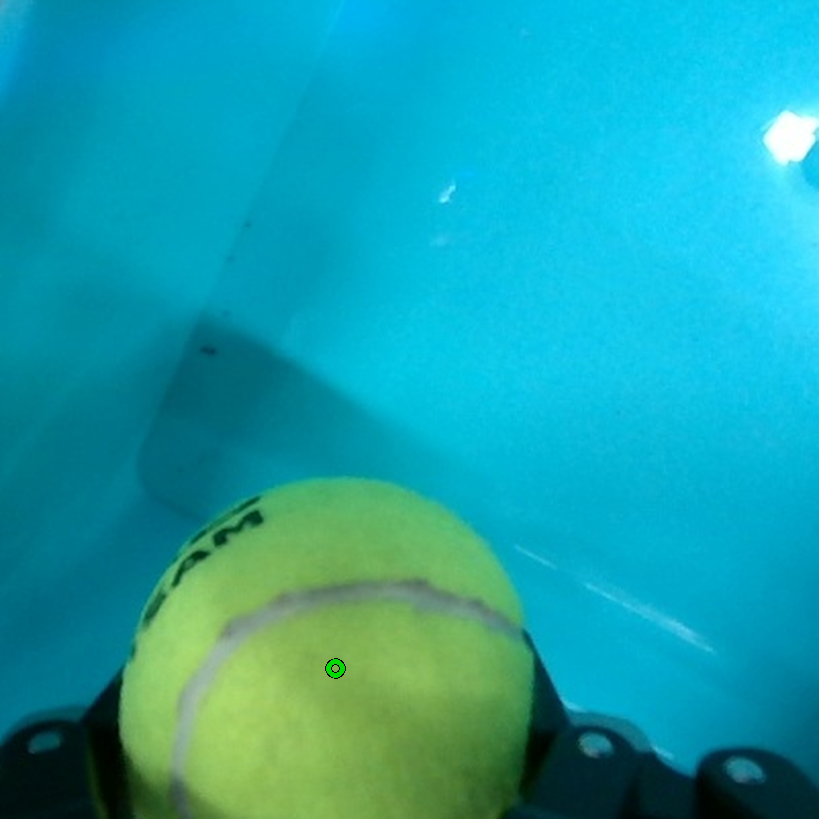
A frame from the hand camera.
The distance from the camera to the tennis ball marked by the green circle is 10.2 cm.
